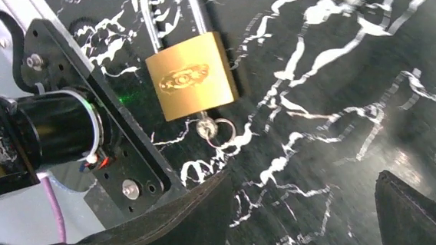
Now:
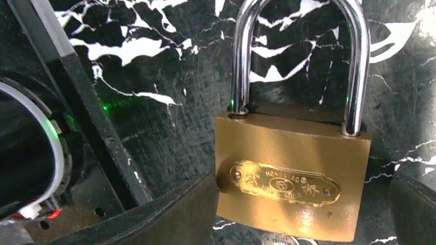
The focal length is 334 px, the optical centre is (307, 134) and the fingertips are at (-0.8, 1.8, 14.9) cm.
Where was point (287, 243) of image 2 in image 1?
[207, 123]
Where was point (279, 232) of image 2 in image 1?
[193, 110]
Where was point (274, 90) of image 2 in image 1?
[172, 35]
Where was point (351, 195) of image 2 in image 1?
[215, 67]
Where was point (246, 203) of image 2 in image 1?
[173, 100]
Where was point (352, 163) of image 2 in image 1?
[208, 48]
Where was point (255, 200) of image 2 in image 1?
[175, 95]
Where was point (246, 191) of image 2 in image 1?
[169, 91]
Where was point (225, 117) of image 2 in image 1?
[150, 57]
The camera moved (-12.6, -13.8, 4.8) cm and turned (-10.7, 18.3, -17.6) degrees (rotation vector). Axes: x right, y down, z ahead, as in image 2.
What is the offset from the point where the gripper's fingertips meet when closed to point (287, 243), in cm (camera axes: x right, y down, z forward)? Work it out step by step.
Same point in image 1: (207, 123)
Lens distortion: small
With the camera's turn undone = (207, 123) rotated by (10.7, -18.3, 17.6) degrees = (90, -2)
Shift in y = -2 - 243 = -245 px
Pixels from centre = -2 - 134 = -136 px
Depth = (focal length * move down - pixels from centre * move ahead) / shift = (334 * (-13.8) - (-136) * 4.8) / (-245) = (-4609.2 - (-652.8)) / (-245) = -3956.4 / (-245) = 16.1 cm
Right of the camera = (x - centre x) * depth / focal length = (287 - 307) * 16.1 / 334 = -1.0 cm
Down from the camera = (y - centre y) * depth / focal length = (243 - 134) * 16.1 / 334 = 5.3 cm
From the fingertips = (right, down, depth) - fingertips = (-1.0, 5.3, 16.1) - (-0.8, 1.8, 14.9) = (-0.2, 3.5, 1.2) cm
Between the fingers? no
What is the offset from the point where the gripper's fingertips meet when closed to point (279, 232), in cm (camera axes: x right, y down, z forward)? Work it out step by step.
Same point in image 1: (193, 110)
Lens distortion: small
With the camera's turn undone = (193, 110) rotated by (10.7, -18.3, 17.6) degrees = (74, -25)
Shift in y = -25 - 232 = -257 px
Pixels from centre = -25 - 134 = -159 px
Depth = (focal length * move down - pixels from centre * move ahead) / shift = (334 * (-13.8) - (-159) * 4.8) / (-257) = (-4609.2 - (-763.2)) / (-257) = -3846 / (-257) = 15.0 cm
Right of the camera = (x - centre x) * depth / focal length = (279 - 307) * 15.0 / 334 = -1.3 cm
Down from the camera = (y - centre y) * depth / focal length = (232 - 134) * 15.0 / 334 = 4.4 cm
From the fingertips = (right, down, depth) - fingertips = (-1.3, 4.4, 15.0) - (-0.8, 1.8, 14.9) = (-0.5, 2.6, 0.1) cm
Between the fingers? maybe
